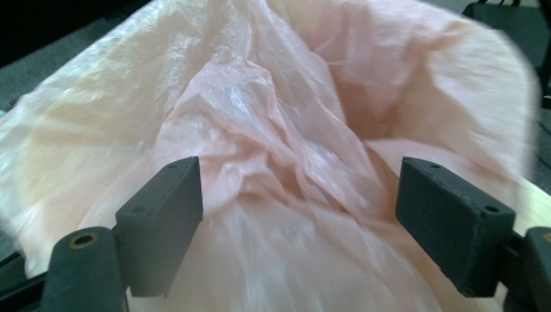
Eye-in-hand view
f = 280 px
Q1. The spot at [420, 225] — depth? Roughly is fine. Say it as you would aloud.
A1. eighty-nine millimetres

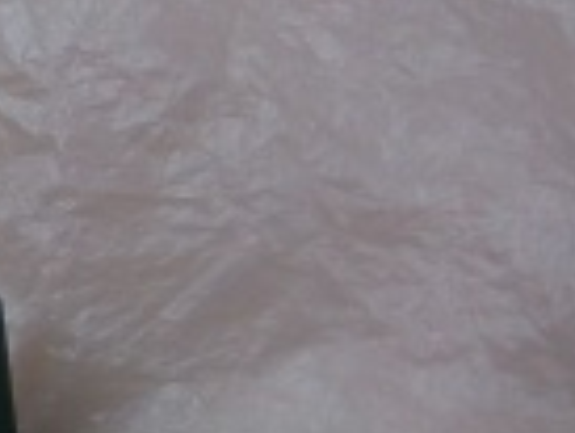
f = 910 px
Q2. The spot at [27, 18] — depth? Roughly is fine. Say it as you would aloud.
A2. one hundred thirty-six millimetres

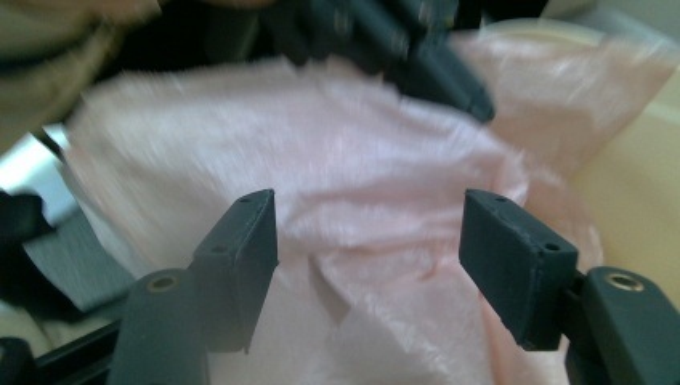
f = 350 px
Q3. The spot at [608, 149] — depth? Roughly is fine. Say it as you would aloud.
A3. one hundred ninety-six millimetres

